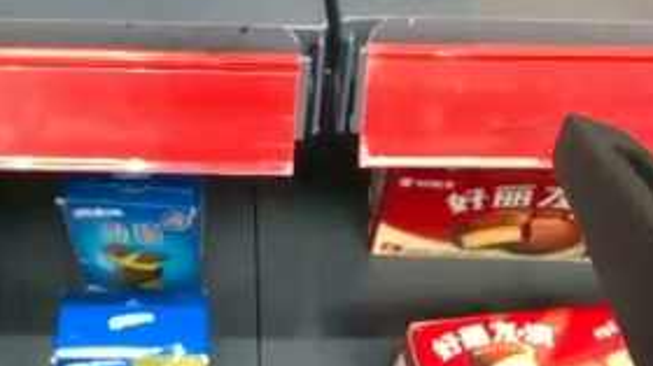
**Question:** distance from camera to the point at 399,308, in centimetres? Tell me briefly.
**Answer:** The camera sees the point at 399,308 at a depth of 65.6 centimetres.

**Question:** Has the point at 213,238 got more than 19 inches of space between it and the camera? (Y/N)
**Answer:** Y

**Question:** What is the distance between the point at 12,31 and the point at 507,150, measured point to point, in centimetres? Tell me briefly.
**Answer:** A string stretched from the point at 12,31 to the point at 507,150 would measure 16.3 centimetres.

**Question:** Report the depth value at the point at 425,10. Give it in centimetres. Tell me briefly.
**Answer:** The point at 425,10 has a depth from the camera of 24.1 centimetres.

